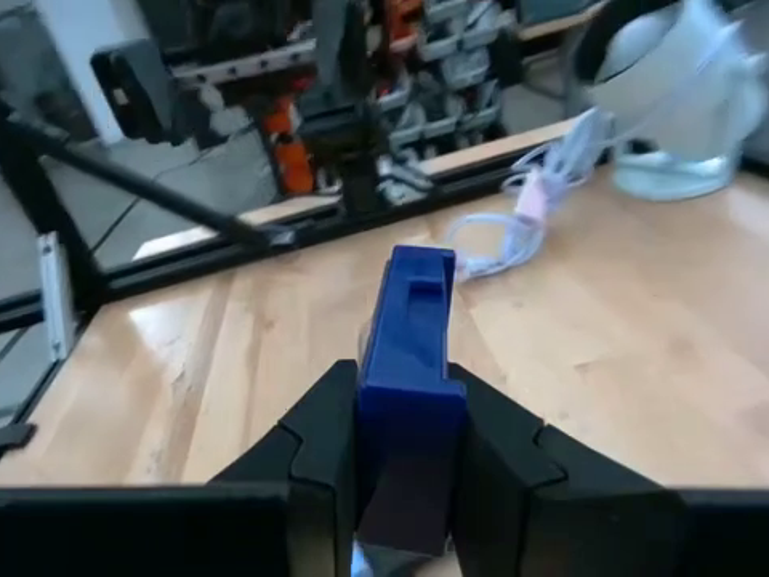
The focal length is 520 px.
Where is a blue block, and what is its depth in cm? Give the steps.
Position in the image: (410, 403)
Edges: (358, 399), (465, 399)
Apparent size = 465 − 358 = 107 px
Physical size ≈ 1.7 cm
Distance from the camera = focal length × physical size / apparent size = 520 × 1.7 / 107 = 8.3 cm
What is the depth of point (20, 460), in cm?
42.6
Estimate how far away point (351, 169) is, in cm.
58.8
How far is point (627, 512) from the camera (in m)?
0.04
